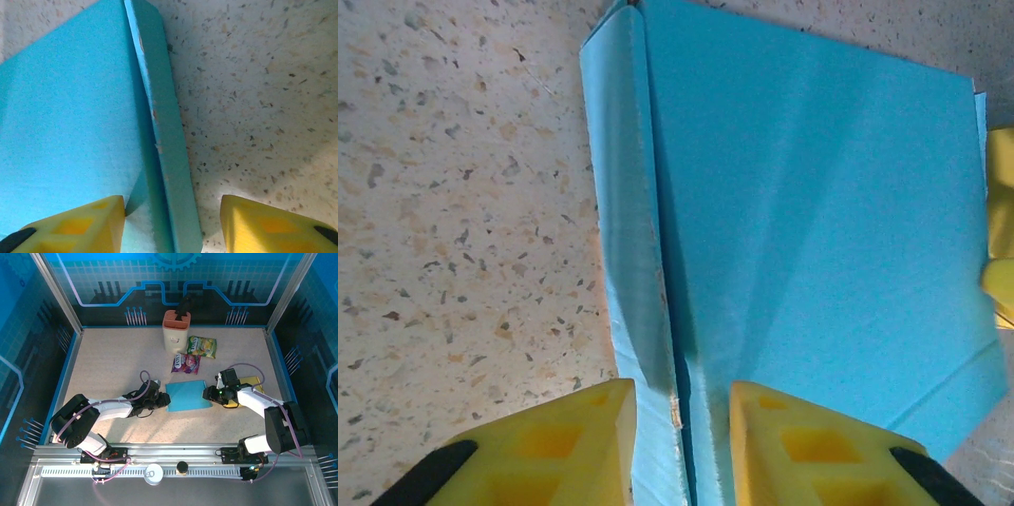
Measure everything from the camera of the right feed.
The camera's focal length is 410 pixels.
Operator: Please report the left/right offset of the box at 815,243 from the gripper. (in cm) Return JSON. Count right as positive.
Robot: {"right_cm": 3.8}
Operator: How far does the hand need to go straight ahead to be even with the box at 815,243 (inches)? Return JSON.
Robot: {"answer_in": 1.5}
